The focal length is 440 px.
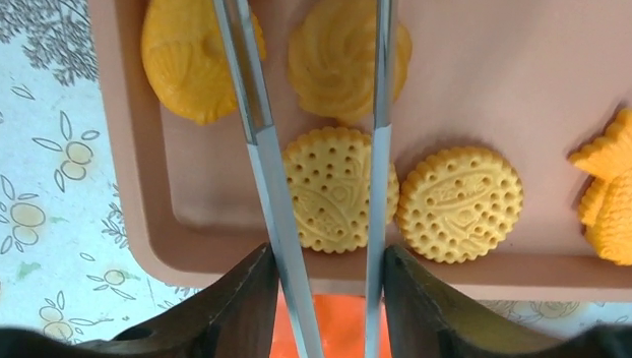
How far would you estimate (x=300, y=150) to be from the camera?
6.03 inches

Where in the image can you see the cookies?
(459, 203)

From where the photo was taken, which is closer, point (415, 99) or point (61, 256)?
point (415, 99)

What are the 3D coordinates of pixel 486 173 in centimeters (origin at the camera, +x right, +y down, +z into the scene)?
(6.2, -0.2, 15.8)

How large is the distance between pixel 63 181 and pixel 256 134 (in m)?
0.108

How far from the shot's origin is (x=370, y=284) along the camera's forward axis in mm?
146

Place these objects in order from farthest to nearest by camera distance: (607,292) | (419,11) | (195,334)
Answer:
(607,292) → (419,11) → (195,334)

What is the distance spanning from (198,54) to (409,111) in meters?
0.075

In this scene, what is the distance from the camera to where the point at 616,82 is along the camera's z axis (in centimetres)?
16.1

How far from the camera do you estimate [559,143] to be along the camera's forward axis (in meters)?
0.168

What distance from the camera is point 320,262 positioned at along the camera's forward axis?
0.546ft

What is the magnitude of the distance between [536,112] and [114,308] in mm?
200

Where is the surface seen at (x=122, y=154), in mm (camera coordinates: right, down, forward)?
(-60, -8, 139)

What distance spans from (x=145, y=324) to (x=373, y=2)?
0.366ft

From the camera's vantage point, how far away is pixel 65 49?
16.0 centimetres

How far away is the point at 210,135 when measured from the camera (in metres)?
0.160

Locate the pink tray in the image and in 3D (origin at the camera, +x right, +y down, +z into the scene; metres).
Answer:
(547, 50), at (0.082, -0.046, 0.155)

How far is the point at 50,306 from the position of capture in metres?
0.201

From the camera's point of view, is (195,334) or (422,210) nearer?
(195,334)
